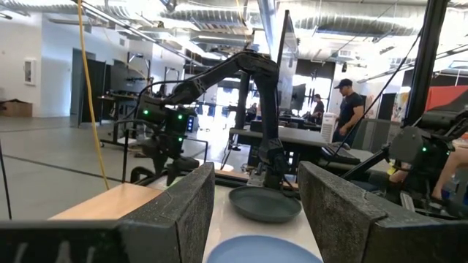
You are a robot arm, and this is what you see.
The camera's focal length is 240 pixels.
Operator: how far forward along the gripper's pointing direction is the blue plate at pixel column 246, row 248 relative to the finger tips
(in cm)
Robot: around 23.6 cm
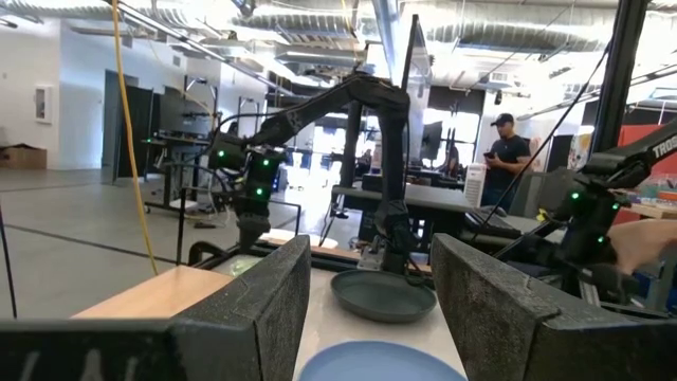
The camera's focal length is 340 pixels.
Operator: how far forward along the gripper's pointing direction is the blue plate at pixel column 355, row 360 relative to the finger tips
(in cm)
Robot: around 23.6 cm
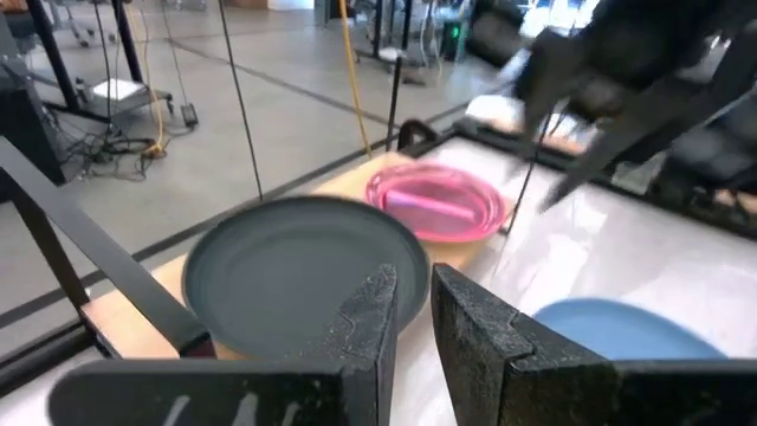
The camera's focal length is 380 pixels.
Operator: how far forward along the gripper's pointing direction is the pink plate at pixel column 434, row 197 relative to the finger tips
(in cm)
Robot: around 33.8 cm
